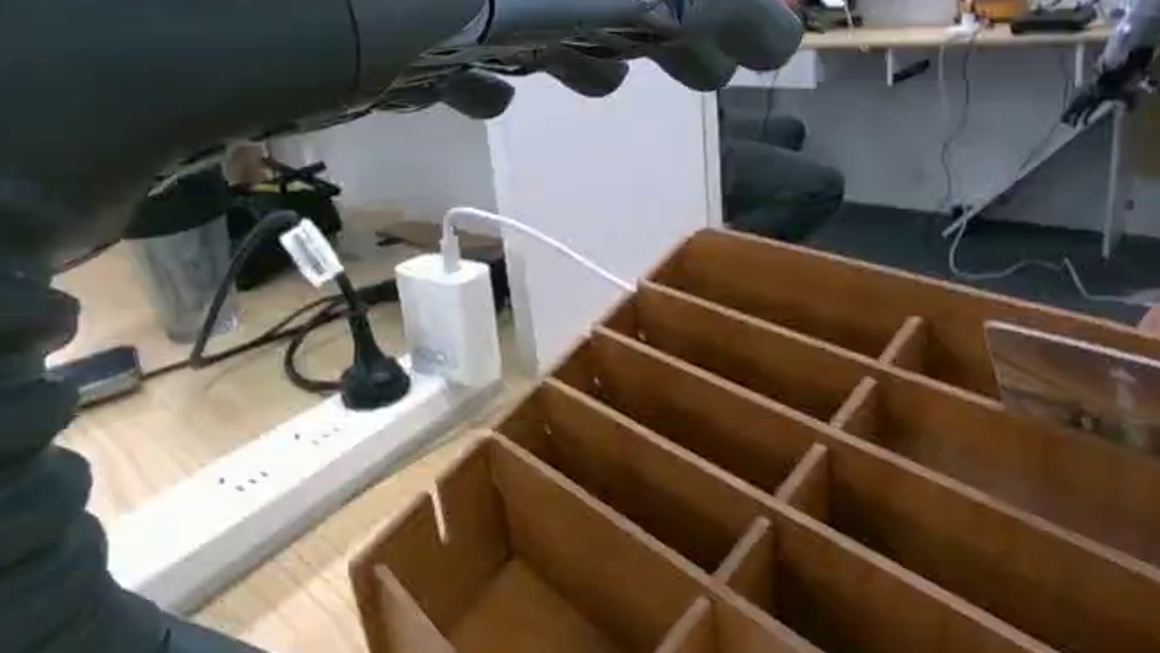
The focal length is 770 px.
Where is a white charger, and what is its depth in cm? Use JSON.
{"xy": [446, 318], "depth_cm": 40.8}
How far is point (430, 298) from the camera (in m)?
0.409
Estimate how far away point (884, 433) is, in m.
0.216
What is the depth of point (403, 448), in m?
0.398
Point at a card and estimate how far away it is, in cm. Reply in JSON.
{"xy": [1141, 405], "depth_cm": 15.8}
